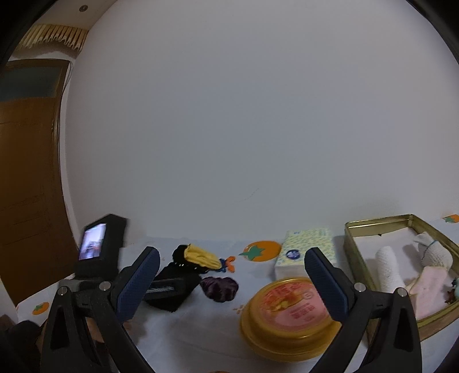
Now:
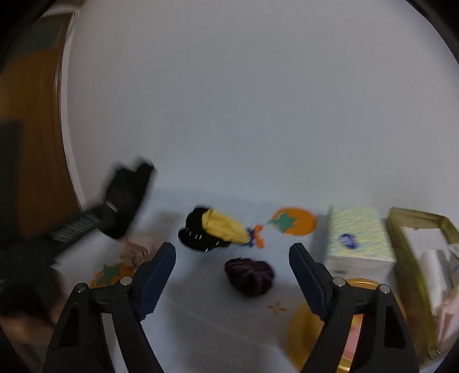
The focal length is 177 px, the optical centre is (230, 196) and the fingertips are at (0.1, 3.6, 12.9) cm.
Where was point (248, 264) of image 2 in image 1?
[216, 279]
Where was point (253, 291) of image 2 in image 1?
[219, 296]
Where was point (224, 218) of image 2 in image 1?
[201, 251]
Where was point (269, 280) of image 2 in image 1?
[232, 290]
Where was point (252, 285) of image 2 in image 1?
[218, 292]
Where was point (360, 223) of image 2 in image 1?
[309, 240]
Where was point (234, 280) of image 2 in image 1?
[206, 292]
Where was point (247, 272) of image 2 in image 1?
[213, 283]
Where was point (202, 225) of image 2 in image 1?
[184, 256]
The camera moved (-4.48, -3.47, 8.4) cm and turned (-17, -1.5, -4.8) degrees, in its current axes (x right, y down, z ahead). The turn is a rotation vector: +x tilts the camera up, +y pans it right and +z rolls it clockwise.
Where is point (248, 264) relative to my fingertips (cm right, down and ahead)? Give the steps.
Same point in image 1: (216, 279)
Lens distortion: too large to triangulate
Depth ≈ 20.5 cm
Right of the camera ≈ 2.2 cm
Down from the camera ≈ 8.3 cm
From the fingertips = (right, down, depth) - fingertips = (2.2, 8.3, 20.5) - (0.1, 3.6, 12.9) = (2.1, 4.7, 7.6) cm
Between the fingers? no
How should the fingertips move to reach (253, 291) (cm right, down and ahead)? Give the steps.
Same point in image 1: (219, 296)
Lens distortion: too large to triangulate
Depth ≈ 18.3 cm
Right of the camera ≈ 2.7 cm
Down from the camera ≈ 11.0 cm
From the fingertips = (right, down, depth) - fingertips = (2.7, 11.0, 18.3) - (0.1, 3.6, 12.9) = (2.6, 7.4, 5.4) cm
Between the fingers? no
